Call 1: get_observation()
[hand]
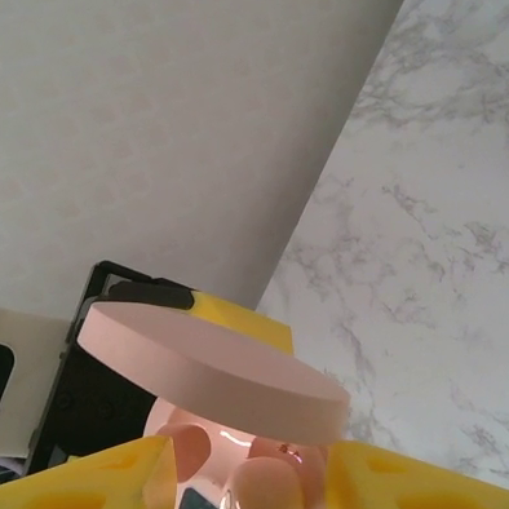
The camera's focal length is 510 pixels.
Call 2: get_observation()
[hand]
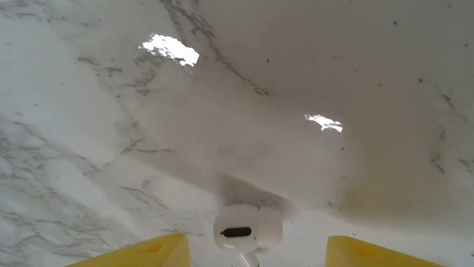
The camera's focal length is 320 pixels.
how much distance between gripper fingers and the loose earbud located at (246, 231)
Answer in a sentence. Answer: The separation between the fingertips and the loose earbud located at (246, 231) measures 6 mm.
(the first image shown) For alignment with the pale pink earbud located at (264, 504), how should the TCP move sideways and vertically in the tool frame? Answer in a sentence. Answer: You point straight at the pale pink earbud located at (264, 504) after moving 2 mm to the right and 9 mm down.
